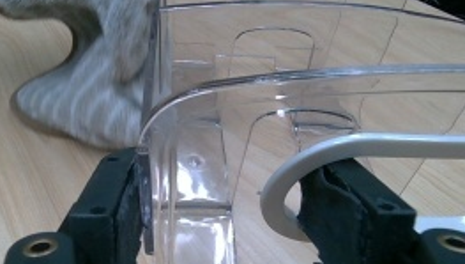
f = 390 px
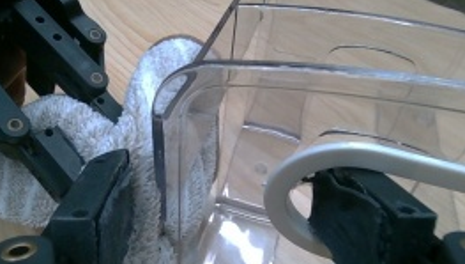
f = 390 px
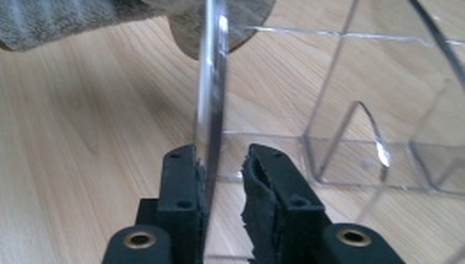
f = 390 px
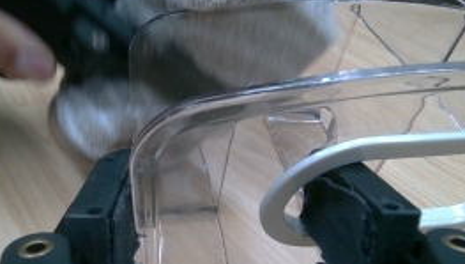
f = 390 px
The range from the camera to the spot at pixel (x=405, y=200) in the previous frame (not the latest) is 25.7 cm.
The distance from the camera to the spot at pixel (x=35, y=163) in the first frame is 23.9 cm.
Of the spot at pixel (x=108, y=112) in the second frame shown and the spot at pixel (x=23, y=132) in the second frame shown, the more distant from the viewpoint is the spot at pixel (x=108, y=112) in the second frame shown.
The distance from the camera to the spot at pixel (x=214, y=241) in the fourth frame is 21.5 cm.
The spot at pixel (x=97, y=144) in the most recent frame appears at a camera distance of 17.5 cm.
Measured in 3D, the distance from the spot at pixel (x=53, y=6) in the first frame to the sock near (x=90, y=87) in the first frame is 5.5 cm.
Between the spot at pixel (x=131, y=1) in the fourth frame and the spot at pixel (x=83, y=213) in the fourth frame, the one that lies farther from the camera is the spot at pixel (x=131, y=1) in the fourth frame.
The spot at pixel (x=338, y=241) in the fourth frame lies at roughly 8.9 cm from the camera.
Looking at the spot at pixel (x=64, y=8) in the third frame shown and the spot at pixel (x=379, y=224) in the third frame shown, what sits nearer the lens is the spot at pixel (x=64, y=8) in the third frame shown.
